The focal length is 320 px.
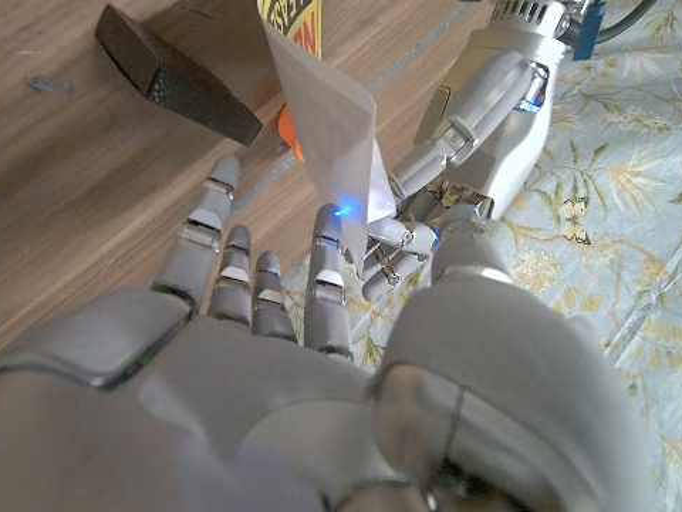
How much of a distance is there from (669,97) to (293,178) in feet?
2.41

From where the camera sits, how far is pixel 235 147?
0.33 m

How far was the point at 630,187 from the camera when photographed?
626 millimetres

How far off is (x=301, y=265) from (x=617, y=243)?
1.850 feet

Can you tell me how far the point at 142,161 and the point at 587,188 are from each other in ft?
2.36

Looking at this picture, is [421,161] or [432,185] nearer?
[421,161]

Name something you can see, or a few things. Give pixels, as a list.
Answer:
- white liner (338,121)

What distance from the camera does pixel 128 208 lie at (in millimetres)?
271

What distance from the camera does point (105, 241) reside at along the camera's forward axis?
0.896 ft

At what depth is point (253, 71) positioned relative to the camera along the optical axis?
28.8 centimetres

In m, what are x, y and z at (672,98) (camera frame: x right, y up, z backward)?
(0.613, 0.269, -0.670)

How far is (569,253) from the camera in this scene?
1.993 ft

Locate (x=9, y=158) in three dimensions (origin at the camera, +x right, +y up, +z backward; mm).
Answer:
(-213, 58, -183)

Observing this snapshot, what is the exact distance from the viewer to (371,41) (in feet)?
1.29

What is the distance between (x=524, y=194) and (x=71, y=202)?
2.253 feet

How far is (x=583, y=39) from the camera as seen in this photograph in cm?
22.3

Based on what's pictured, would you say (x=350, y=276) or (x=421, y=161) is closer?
(x=421, y=161)

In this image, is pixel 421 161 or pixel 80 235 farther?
pixel 80 235
